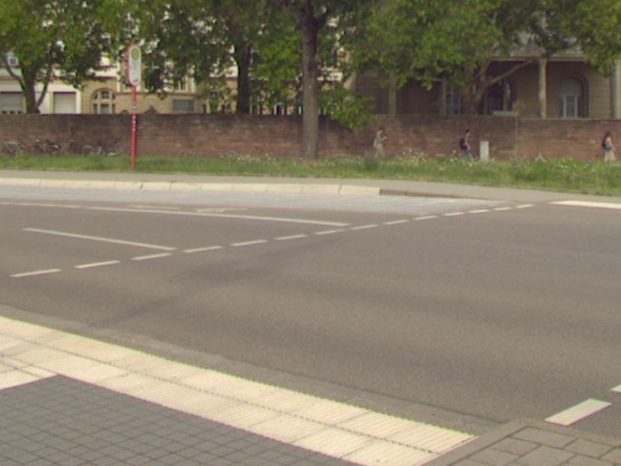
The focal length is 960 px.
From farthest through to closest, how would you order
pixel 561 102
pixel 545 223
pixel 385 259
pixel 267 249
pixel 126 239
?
pixel 561 102 → pixel 545 223 → pixel 126 239 → pixel 267 249 → pixel 385 259

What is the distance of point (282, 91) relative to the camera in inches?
1676

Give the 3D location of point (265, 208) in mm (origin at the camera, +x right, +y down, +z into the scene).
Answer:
(-796, -437, 17240)

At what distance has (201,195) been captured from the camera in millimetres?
21657

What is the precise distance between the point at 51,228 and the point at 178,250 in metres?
3.21

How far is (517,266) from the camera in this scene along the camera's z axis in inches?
380

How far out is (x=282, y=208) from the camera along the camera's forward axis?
674 inches

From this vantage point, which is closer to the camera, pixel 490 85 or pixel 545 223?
pixel 545 223

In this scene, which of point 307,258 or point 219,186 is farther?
point 219,186

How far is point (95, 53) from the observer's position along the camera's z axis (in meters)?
49.1

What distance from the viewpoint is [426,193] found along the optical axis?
18.7 m

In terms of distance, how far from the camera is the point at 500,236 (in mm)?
12011

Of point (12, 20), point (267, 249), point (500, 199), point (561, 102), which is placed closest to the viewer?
point (267, 249)

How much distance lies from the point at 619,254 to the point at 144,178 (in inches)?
727

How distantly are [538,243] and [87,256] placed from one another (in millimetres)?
5225

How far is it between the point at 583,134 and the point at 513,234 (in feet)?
116

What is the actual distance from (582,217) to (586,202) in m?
3.16

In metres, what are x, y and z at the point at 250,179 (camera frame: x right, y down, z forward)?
(-1.52, -1.35, 24.59)

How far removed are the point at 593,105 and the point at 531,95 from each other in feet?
12.8

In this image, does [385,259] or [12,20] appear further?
[12,20]

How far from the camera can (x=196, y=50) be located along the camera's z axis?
45.2 m

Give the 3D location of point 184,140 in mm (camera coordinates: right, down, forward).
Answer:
(-6189, -4439, 47225)

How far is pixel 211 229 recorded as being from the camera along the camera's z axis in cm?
1316
